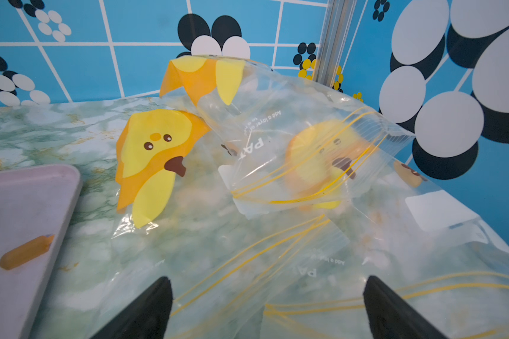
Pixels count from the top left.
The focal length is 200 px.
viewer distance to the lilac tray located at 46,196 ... 19.6 cm
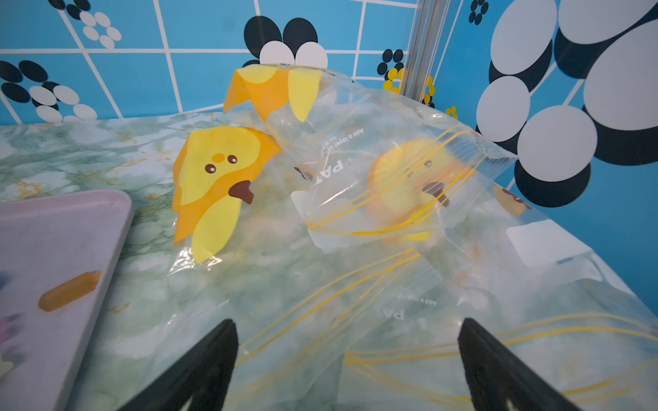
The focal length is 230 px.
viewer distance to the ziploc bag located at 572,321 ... 18.3 cm
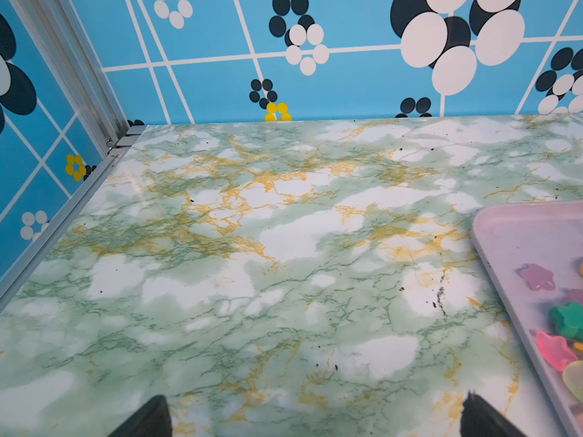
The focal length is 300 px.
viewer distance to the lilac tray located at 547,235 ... 24.4 cm
